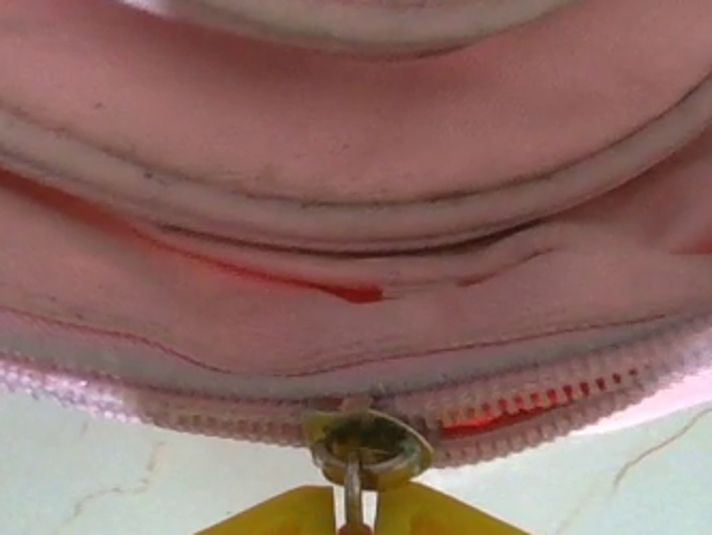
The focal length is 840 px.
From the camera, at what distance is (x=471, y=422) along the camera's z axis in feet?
0.32

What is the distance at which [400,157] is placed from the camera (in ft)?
0.37

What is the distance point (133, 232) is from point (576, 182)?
60 millimetres

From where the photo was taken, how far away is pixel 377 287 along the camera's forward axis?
11.4 cm

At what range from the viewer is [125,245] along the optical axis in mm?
110

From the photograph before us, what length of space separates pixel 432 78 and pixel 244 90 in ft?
0.08

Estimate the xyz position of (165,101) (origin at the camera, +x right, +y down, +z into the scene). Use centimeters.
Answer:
(-2.5, -2.1, 10.7)

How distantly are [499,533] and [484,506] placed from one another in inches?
4.57

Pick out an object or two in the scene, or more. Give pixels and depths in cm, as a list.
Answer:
- bag (364,135): 11.2 cm

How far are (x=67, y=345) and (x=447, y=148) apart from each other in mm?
55

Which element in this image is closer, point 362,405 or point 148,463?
point 362,405

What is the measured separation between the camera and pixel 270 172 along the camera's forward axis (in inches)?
4.35

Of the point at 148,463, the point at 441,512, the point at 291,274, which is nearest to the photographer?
the point at 441,512

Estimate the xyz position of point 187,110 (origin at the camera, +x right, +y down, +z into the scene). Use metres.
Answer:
(-0.022, -0.020, 0.108)

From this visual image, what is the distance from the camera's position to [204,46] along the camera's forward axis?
10.7 centimetres

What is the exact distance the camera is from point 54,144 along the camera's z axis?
10.3cm

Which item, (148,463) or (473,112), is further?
(148,463)

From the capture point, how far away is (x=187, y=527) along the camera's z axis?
17.4cm
